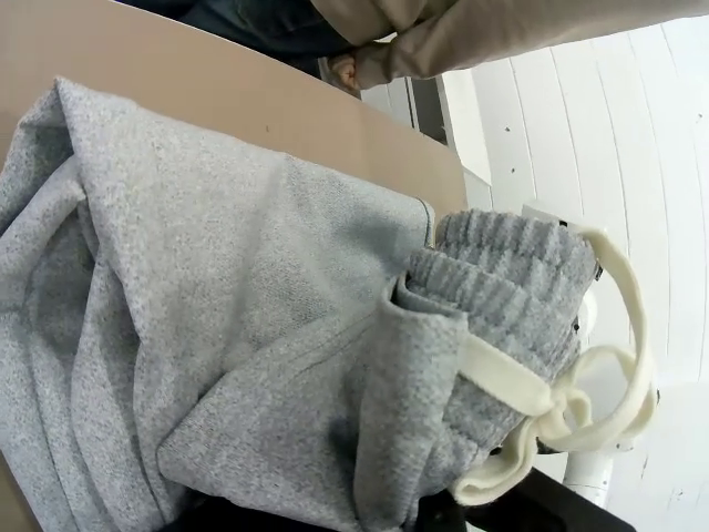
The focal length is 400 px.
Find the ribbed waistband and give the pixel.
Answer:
[503, 282]

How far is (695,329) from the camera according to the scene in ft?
4.478

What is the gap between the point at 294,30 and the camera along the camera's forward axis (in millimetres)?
476

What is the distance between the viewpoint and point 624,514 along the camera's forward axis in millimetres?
1552

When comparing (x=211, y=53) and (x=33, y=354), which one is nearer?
(x=33, y=354)

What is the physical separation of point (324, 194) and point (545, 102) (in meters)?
1.635

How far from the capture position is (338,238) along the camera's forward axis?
0.745 ft

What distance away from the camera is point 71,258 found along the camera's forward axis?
90mm

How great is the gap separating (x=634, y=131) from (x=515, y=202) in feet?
2.109

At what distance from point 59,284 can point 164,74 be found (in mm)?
91

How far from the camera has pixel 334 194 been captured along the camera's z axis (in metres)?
0.221

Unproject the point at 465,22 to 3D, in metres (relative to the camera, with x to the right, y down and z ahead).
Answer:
(0.135, -0.298, 0.404)

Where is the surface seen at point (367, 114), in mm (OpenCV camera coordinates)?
(11, -126, 307)

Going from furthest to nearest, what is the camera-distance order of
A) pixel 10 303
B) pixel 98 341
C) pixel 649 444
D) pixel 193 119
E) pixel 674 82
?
pixel 649 444 → pixel 674 82 → pixel 193 119 → pixel 98 341 → pixel 10 303

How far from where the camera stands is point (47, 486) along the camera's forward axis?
3.11 inches

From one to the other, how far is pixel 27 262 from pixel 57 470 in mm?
62

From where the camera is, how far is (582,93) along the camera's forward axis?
4.549 ft

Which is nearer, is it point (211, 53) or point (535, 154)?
point (211, 53)
